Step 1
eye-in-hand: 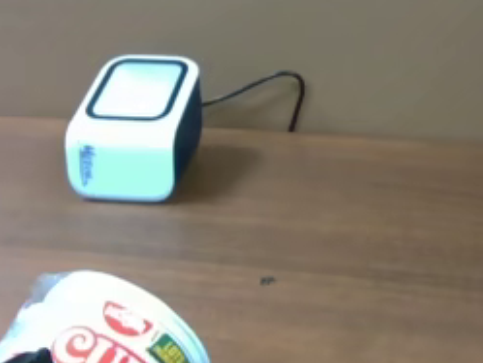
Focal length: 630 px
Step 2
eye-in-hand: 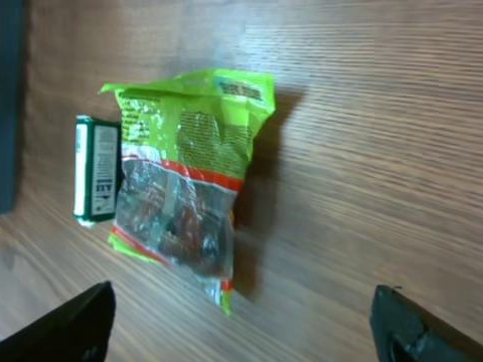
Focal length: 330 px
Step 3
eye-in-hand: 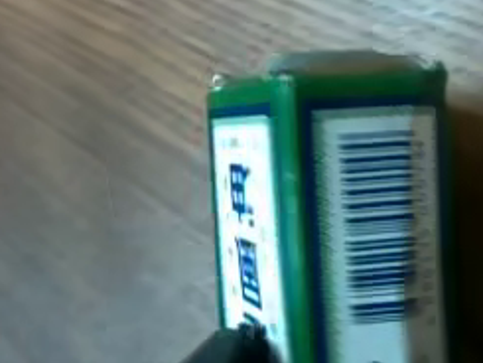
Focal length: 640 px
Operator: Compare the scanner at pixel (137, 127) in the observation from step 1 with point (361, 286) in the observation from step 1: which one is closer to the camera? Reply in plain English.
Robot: The nearer to the camera, of the scanner at pixel (137, 127) in the observation from step 1 and point (361, 286) in the observation from step 1, is point (361, 286) in the observation from step 1.
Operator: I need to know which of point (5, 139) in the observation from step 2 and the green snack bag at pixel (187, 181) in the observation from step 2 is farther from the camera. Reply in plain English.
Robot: As for point (5, 139) in the observation from step 2 and the green snack bag at pixel (187, 181) in the observation from step 2, the farther away is point (5, 139) in the observation from step 2.
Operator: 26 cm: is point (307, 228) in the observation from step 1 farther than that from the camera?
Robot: yes
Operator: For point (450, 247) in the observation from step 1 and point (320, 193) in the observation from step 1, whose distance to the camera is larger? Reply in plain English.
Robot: For point (450, 247) in the observation from step 1 versus point (320, 193) in the observation from step 1, the deeper object is point (320, 193) in the observation from step 1.
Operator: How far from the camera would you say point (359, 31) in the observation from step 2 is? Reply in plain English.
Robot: Measured from the camera, point (359, 31) in the observation from step 2 is 18.7 cm away.
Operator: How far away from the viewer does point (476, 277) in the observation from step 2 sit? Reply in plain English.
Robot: Looking through the camera, point (476, 277) in the observation from step 2 is about 16.4 cm away.
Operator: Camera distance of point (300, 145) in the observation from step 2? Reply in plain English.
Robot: In camera coordinates, point (300, 145) in the observation from step 2 has a depth of 21.3 cm.
